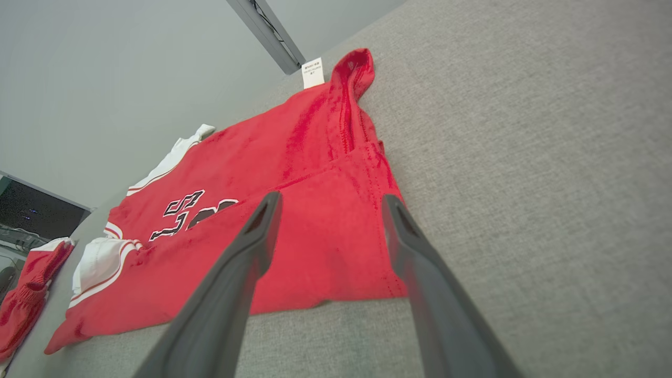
1. How much distance separates the camera from point 506,155 (mm)? Answer in JSON.
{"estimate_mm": 143}
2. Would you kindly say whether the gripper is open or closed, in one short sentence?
The gripper is open.
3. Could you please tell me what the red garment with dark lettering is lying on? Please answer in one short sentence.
The red garment is lying on a grey surface.
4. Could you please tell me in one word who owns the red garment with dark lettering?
Unknown
